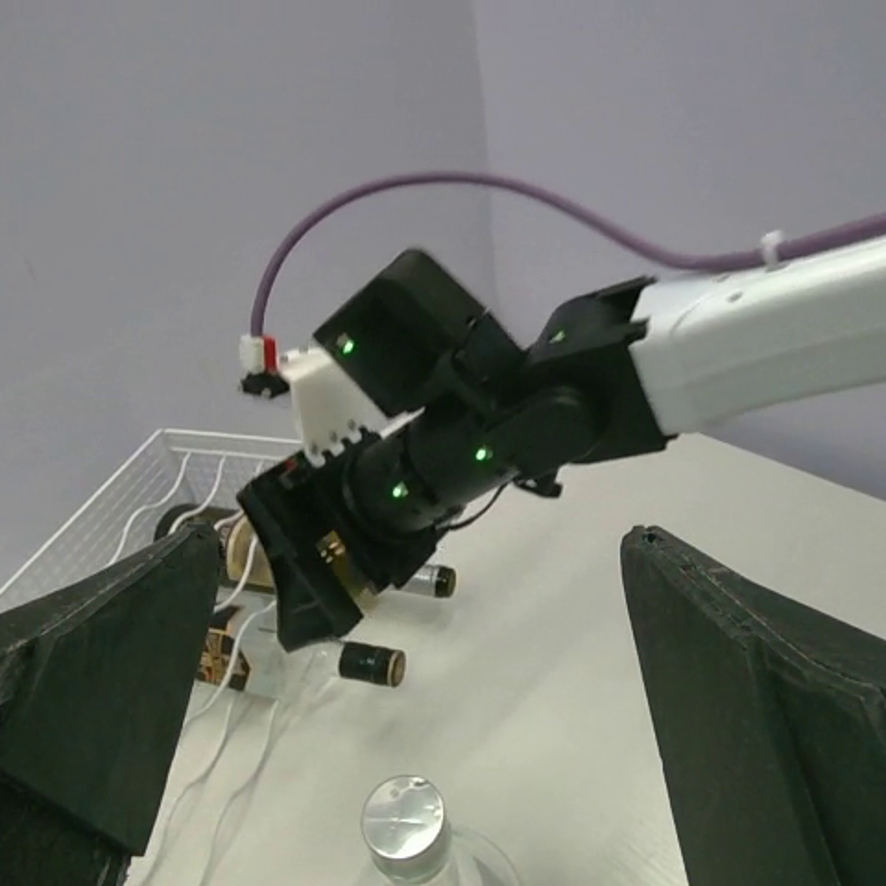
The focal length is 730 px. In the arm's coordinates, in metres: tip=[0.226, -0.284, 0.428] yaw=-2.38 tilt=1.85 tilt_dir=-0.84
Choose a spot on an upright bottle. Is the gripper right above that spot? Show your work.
Upright bottle: pixel (407, 820)
Spot straight below the gripper: below the picture
Error right in the picture ~ -0.030 m
Error up in the picture ~ 0.037 m
Picture right, in the arm's axes = (cos(yaw), sin(yaw)) = (cos(-2.38), sin(-2.38)) = (-0.724, -0.690)
Picture up, in the arm's axes = (-sin(yaw), cos(yaw)) = (0.690, -0.724)
Move = error right * picture right + error up * picture up = -0.030 * (-0.724, -0.690) + 0.037 * (0.690, -0.724) = (0.047, -0.006) m
New position = tip + move = (0.226, -0.284) + (0.047, -0.006) = (0.273, -0.290) m
Distance to move = sqrt(0.047**2 + (-0.006)**2) = 0.047 m
Lined up (within 0.02 m)? 0.047 >= 0.02, so no
